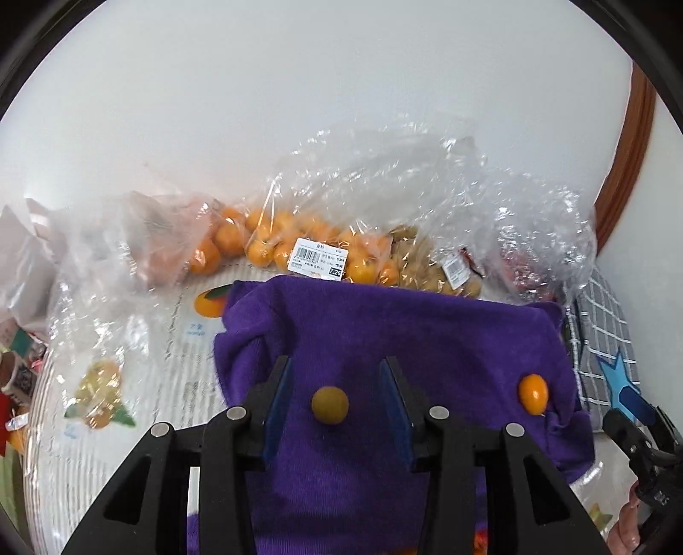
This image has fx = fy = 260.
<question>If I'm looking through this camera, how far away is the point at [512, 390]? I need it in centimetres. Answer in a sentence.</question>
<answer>In this image, the depth of the point at [512, 390] is roughly 20.9 centimeters.</answer>
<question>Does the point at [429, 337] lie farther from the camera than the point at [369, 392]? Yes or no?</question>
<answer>Yes.</answer>
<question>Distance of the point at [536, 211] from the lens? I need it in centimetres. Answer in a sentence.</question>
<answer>Measured from the camera, the point at [536, 211] is 23.8 centimeters away.</answer>
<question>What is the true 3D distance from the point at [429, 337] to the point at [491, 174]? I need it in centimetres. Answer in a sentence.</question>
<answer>In the real scene, the point at [429, 337] and the point at [491, 174] are separated by 21.4 centimeters, point to point.</answer>
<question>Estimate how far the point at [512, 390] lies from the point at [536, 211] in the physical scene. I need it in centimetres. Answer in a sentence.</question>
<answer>Measured point to point, the point at [536, 211] and the point at [512, 390] are 20.9 centimeters apart.</answer>
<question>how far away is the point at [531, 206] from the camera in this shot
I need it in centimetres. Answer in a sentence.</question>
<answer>The point at [531, 206] is at a depth of 23.9 centimeters.</answer>
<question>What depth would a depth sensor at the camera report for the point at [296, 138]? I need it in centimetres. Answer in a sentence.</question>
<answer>The point at [296, 138] sits 27.2 centimeters from the camera.</answer>
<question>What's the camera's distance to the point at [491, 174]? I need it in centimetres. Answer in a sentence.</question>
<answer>The point at [491, 174] has a depth from the camera of 25.8 centimeters.</answer>
